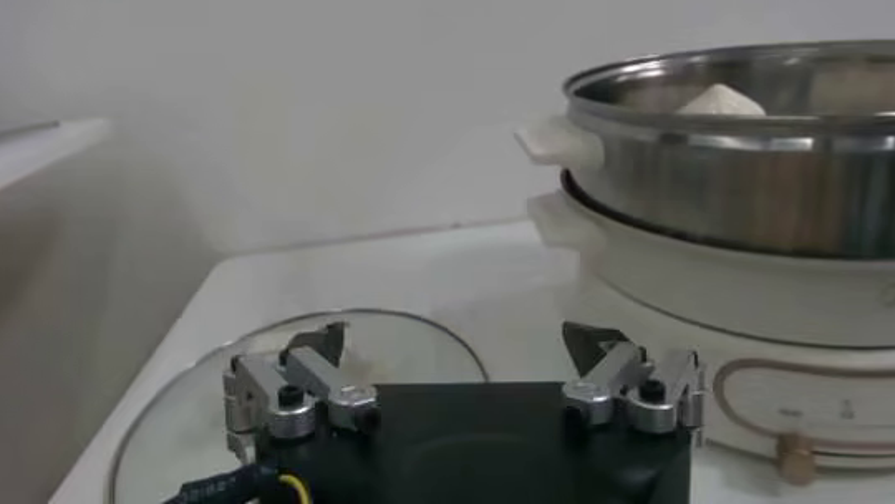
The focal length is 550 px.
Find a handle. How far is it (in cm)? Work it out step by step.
Pixel: (562, 145)
Edges: (519, 142), (602, 142)
Size in pixels = 602 - 519 = 83 px
Physical size ≈ 5.6 cm
Distance = focal length * physical size / size in pixels = 550 * 5.6 / 83 = 37.1 cm
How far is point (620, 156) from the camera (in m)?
0.327
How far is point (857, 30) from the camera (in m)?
0.690
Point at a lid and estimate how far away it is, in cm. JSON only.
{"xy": [400, 350], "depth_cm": 49.1}
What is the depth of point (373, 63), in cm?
66.4
